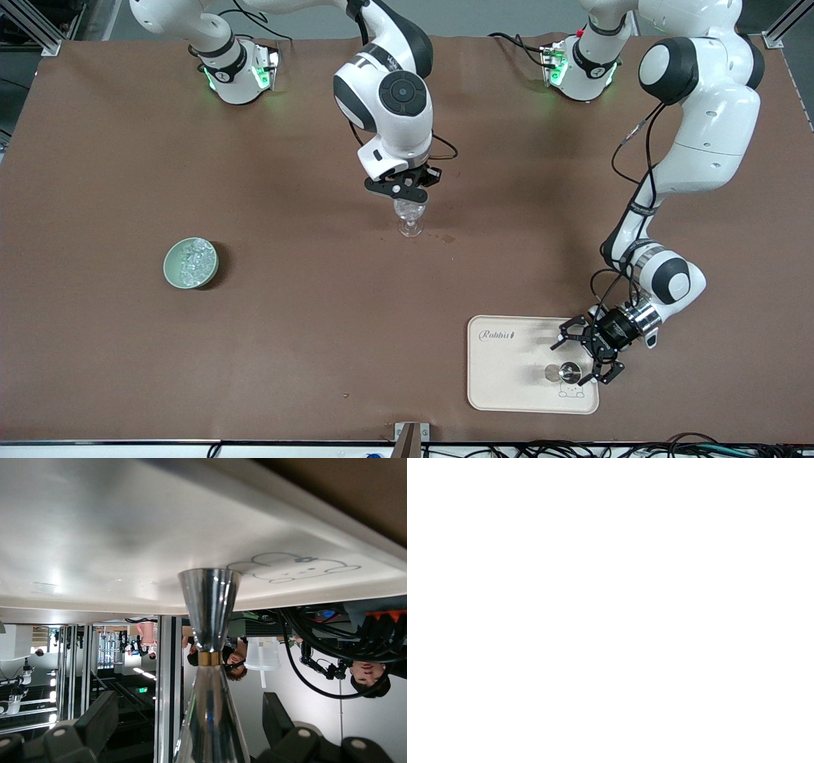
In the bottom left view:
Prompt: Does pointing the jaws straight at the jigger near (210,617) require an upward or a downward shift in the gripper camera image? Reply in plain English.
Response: For the fingers to point right at the jigger near (210,617), the wrist-cam view says move up.

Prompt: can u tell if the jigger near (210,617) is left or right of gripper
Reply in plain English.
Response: To reach the jigger near (210,617), the hand has to go right.

